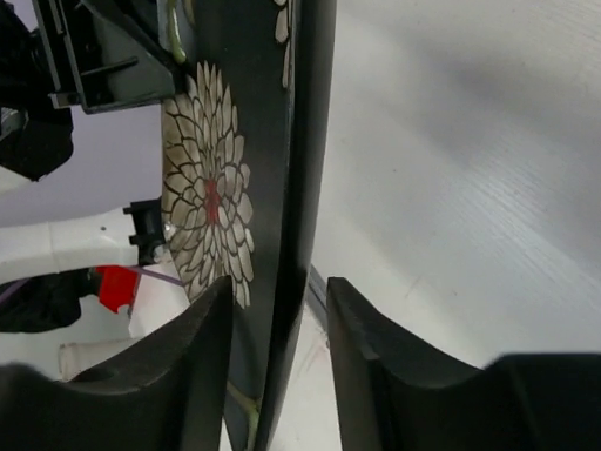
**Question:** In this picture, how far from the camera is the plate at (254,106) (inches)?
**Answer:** 6.7 inches

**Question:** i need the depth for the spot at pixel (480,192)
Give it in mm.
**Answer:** 381 millimetres

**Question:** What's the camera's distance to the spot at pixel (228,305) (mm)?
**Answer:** 134 millimetres

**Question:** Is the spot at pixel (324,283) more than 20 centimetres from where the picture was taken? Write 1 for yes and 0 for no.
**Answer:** 1

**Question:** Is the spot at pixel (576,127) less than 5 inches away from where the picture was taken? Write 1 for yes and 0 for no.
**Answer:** 0

